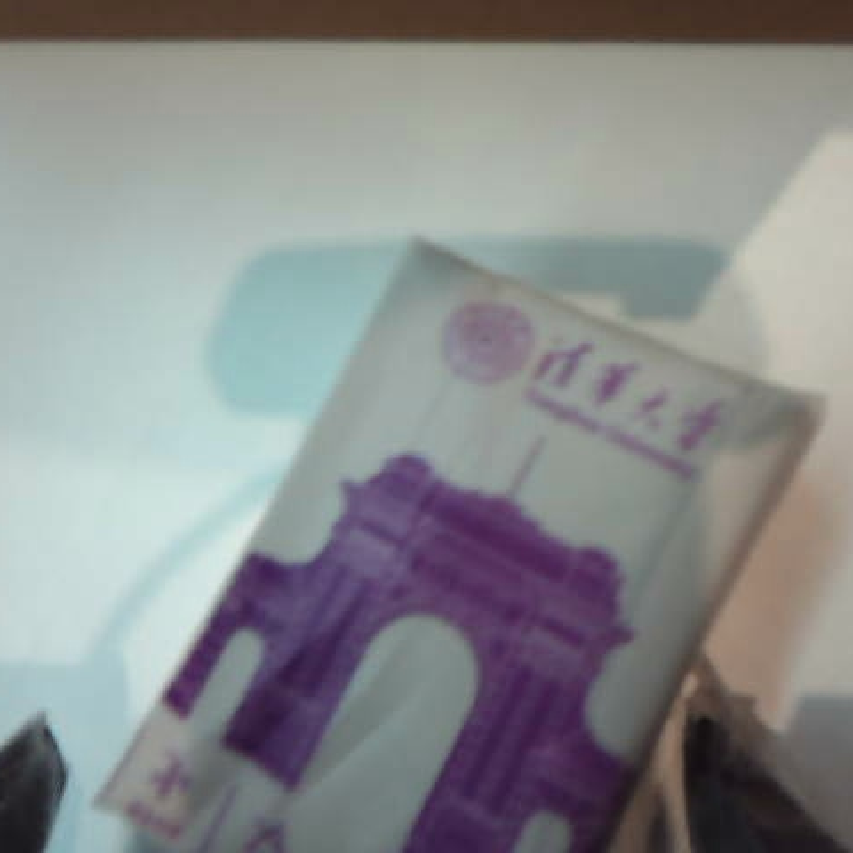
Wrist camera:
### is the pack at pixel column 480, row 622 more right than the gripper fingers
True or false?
True.

